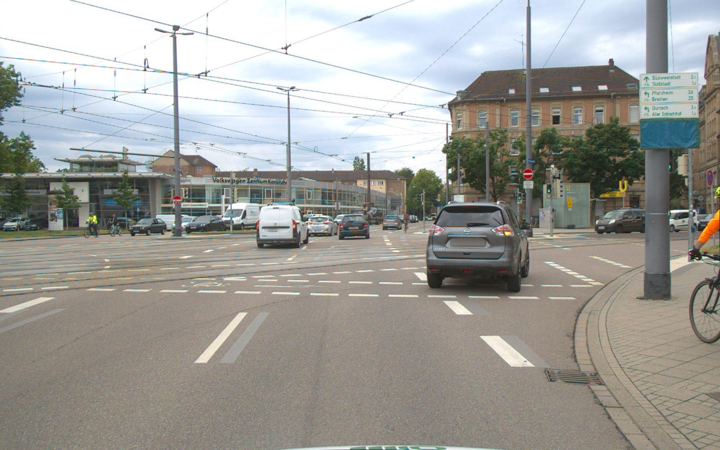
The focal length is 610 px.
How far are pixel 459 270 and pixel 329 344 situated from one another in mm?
4565

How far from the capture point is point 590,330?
804 centimetres

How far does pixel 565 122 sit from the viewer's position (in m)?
76.7

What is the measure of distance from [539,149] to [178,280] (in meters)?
63.1

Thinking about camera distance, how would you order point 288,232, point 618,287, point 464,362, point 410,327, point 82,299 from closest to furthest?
point 464,362 < point 410,327 < point 82,299 < point 618,287 < point 288,232

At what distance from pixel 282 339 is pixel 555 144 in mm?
66781

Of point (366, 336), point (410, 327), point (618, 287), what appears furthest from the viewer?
point (618, 287)

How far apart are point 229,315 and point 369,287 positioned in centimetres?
383

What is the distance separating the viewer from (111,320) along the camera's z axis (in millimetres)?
8198

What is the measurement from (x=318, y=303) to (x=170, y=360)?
158 inches

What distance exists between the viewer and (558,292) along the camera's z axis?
11.6 m

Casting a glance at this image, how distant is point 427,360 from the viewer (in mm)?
6292

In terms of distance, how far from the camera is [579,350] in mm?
6929

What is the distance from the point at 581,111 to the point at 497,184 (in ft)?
52.8

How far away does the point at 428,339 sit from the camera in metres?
7.37

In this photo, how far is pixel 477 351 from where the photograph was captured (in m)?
6.73

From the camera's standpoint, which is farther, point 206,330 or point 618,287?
point 618,287

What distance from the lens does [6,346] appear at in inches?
261

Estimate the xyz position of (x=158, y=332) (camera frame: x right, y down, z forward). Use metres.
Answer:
(-2.57, 1.31, 7.48)

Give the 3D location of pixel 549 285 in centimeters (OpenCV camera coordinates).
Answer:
(382, 128, 1262)

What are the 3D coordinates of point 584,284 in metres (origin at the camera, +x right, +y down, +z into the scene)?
(4.68, 1.28, 12.95)

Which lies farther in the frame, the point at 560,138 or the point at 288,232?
the point at 560,138

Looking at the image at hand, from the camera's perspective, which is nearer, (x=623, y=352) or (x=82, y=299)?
(x=623, y=352)
